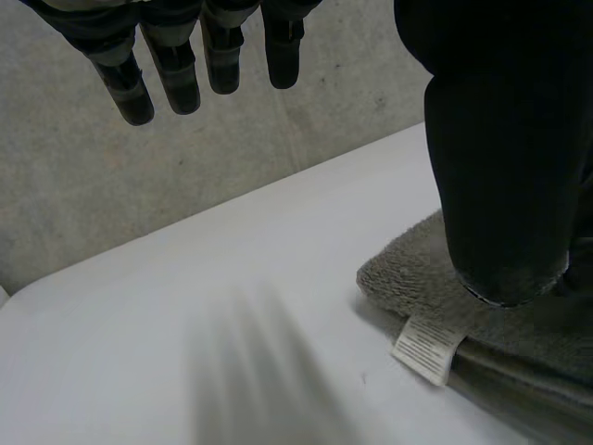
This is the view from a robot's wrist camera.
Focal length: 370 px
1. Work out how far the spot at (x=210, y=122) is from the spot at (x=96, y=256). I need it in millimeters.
317 mm
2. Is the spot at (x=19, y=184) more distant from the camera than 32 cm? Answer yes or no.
yes
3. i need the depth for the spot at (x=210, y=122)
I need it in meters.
0.66 m
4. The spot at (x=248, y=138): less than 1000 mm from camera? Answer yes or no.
yes
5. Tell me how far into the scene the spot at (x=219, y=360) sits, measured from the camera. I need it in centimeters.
31 cm
